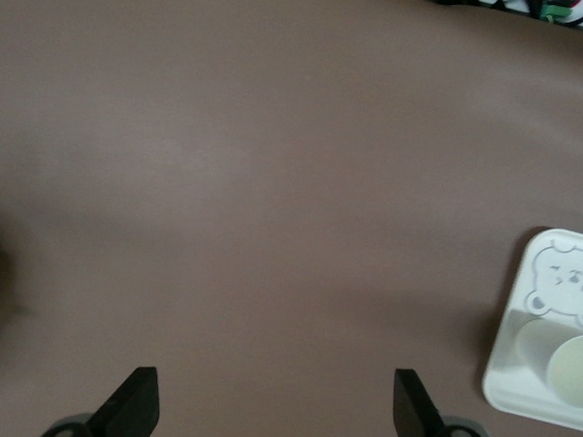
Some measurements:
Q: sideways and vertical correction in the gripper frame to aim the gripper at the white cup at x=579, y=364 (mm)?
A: Move 276 millimeters to the right and 76 millimeters down.
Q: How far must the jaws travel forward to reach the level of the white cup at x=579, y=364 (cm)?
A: Still 20.9 centimeters.
